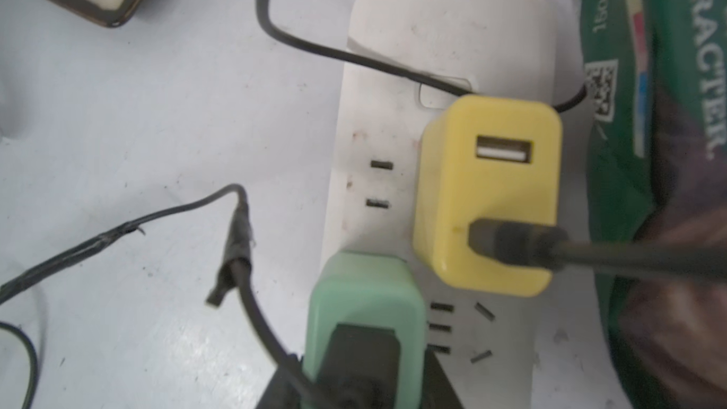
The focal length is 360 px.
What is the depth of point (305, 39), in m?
0.158
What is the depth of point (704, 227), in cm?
7.6
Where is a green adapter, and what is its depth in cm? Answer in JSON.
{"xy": [364, 296], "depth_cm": 7.8}
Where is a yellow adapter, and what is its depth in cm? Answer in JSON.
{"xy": [484, 191], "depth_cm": 8.2}
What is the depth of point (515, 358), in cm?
12.3
